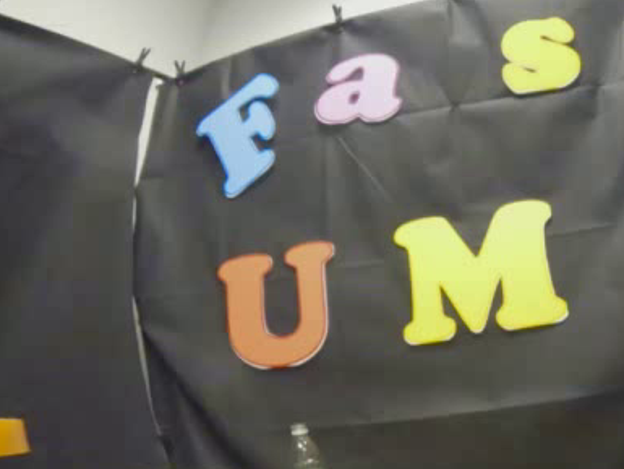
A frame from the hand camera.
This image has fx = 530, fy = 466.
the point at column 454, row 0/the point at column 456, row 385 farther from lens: The point at column 454, row 0
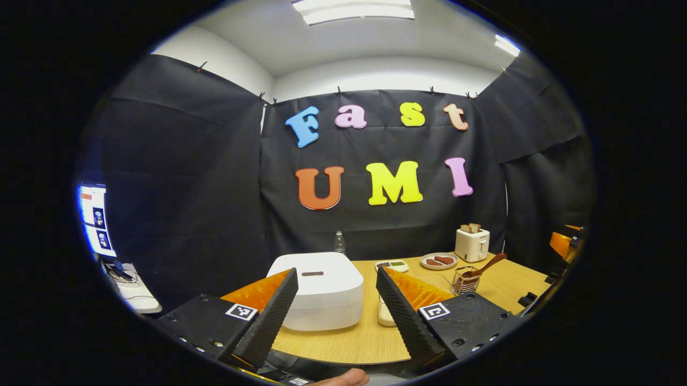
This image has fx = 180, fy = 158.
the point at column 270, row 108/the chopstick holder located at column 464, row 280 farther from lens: The point at column 270, row 108
